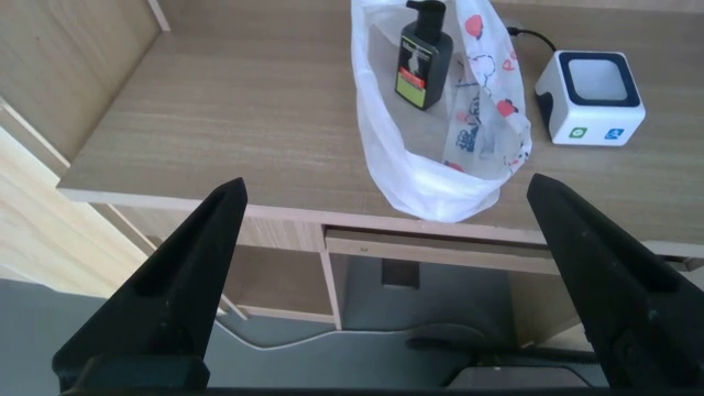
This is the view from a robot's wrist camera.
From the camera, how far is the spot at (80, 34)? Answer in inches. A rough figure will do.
Looks like 19 inches.
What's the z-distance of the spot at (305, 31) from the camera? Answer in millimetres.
Roughly 623 millimetres from the viewpoint.
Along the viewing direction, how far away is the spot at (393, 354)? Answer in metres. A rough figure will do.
The depth is 1.03 metres.
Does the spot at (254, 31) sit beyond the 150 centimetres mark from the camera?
no
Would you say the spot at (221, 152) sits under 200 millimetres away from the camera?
no
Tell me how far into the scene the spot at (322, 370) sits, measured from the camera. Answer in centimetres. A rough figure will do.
The camera is 101 centimetres from the spot at (322, 370).
